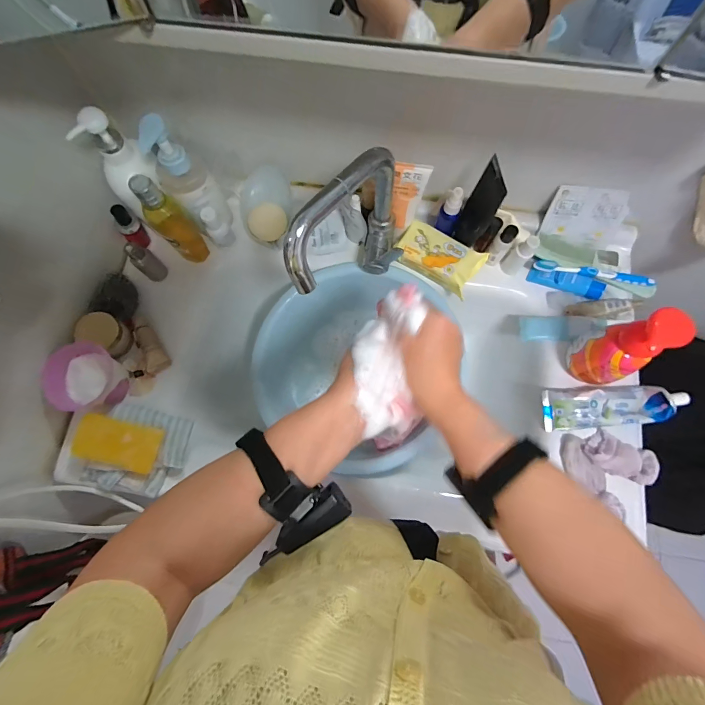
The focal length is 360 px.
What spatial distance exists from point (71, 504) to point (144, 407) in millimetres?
167

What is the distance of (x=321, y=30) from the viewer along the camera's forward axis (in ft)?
3.65

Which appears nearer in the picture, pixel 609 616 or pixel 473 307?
pixel 609 616

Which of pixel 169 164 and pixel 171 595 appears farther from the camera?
pixel 169 164

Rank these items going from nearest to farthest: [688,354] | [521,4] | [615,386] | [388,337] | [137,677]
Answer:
[137,677] < [388,337] < [521,4] < [615,386] < [688,354]

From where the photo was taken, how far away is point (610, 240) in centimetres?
55.7

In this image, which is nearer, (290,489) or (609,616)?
(609,616)

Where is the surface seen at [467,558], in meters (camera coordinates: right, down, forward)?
(0.116, 0.208, 0.363)

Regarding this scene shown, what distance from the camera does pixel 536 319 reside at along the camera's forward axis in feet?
1.82

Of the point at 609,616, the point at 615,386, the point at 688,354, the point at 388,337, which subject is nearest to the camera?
the point at 609,616

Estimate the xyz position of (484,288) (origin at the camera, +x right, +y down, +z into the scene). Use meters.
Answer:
(0.211, -0.102, 0.576)

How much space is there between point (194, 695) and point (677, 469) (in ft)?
3.98

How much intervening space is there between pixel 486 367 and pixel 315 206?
0.40 m

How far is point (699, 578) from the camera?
1.30 metres

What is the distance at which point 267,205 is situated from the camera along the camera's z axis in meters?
0.56

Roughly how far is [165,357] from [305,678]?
0.47 meters

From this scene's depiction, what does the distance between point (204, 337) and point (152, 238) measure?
0.18 metres

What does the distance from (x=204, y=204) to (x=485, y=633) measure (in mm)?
573

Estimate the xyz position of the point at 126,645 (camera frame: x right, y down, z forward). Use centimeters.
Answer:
(-12.7, 16.4, 20.2)

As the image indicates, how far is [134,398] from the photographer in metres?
0.53

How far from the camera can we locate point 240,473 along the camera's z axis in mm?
293

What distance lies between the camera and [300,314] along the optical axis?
59.3 cm

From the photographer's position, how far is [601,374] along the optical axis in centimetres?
47.3
